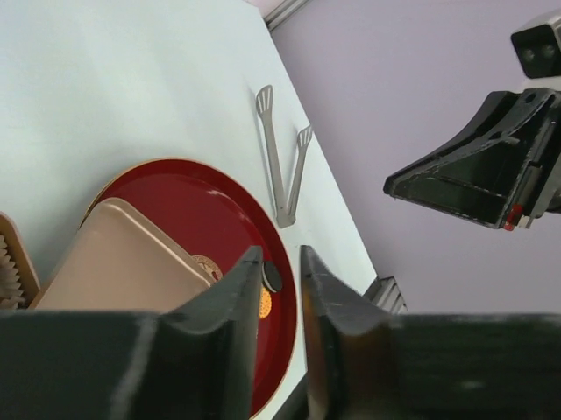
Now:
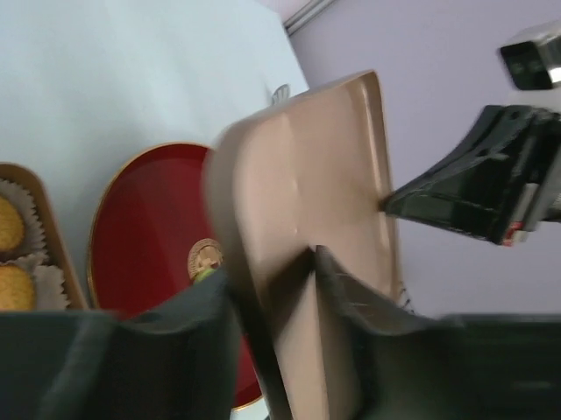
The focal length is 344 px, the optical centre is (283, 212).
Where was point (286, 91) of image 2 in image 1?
[269, 92]
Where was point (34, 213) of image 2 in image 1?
[6, 253]
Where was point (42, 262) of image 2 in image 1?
[17, 306]
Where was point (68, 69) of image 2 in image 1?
[38, 88]
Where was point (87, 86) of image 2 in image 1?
[59, 104]
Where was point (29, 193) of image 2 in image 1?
[0, 233]
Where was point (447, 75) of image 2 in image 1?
[433, 70]
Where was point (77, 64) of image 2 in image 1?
[47, 81]
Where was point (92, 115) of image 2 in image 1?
[66, 135]
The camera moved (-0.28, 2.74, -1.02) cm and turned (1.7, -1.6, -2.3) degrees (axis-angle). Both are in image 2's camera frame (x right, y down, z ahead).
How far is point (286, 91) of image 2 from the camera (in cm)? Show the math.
Same point in image 1: (269, 92)
Lens distortion: small
Without the rotation = (269, 92) rotated by (-1.7, 1.6, 2.3) degrees = (283, 103)
Parallax in y = 103 - 91 = 12 px
Pixels from centre = 103 - 212 = -109 px
Depth = (focal length * move down - pixels from centre * move ahead) / parallax = (344 * 2.74 - (-109) * (-1.02)) / 12 = (942.56 - 111.18) / 12 = 831.38 / 12 = 69.3 cm
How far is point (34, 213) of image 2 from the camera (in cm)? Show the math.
Same point in image 1: (6, 253)
Lens distortion: small
Without the rotation = (6, 253) rotated by (-1.7, 1.6, 2.3) degrees = (19, 252)
Parallax in y = 252 - 213 = 39 px
Pixels from centre = 252 - 212 = 40 px
Depth = (focal length * move down - pixels from centre * move ahead) / parallax = (344 * 2.74 - 40 * (-1.02)) / 39 = (942.56 - (-40.8)) / 39 = 983.36 / 39 = 25.2 cm
